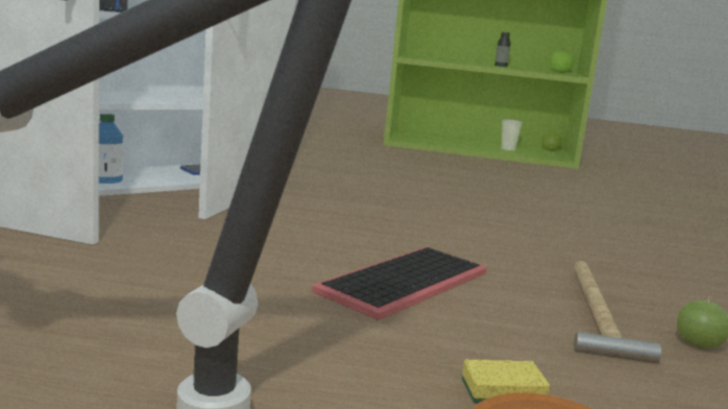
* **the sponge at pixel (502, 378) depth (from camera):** 817 millimeters.
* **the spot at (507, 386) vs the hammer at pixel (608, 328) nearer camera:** The spot at (507, 386).
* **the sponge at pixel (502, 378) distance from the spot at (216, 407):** 326 millimeters.
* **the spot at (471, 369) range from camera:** 830 millimeters.
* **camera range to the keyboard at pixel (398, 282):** 1106 millimeters.
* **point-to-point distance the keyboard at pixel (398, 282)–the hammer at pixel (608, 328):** 317 millimeters.
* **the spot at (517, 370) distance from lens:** 837 millimeters.
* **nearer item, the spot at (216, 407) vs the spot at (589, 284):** The spot at (216, 407).
